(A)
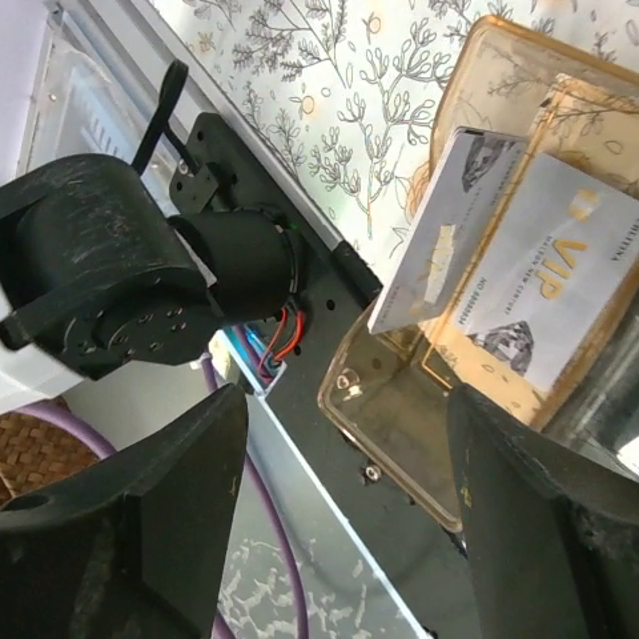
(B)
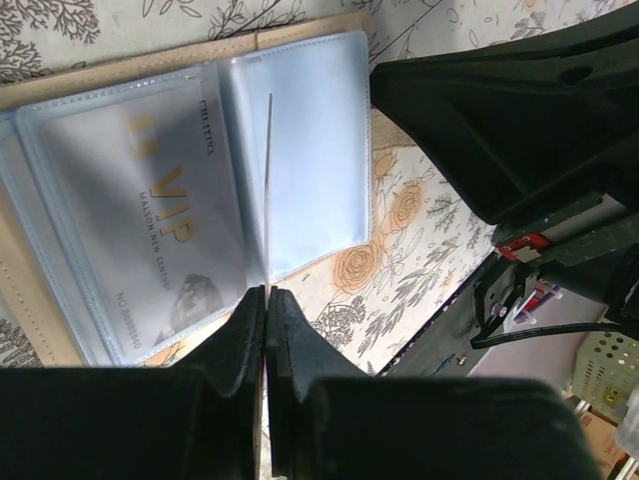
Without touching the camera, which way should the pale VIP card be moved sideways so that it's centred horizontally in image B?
right
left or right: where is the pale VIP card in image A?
right
